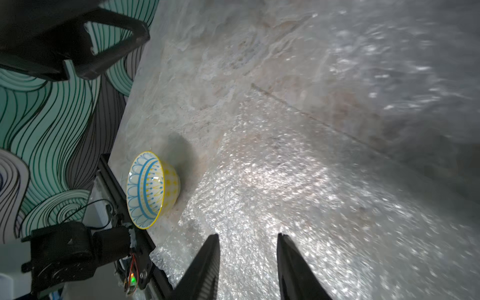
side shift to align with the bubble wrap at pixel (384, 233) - right by 129 mm
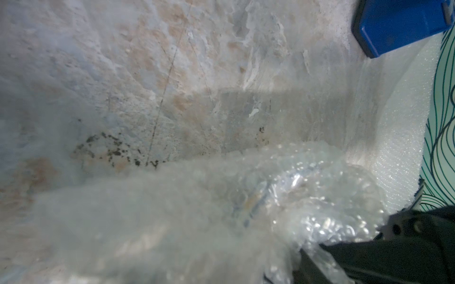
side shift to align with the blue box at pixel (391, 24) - right by 184 mm
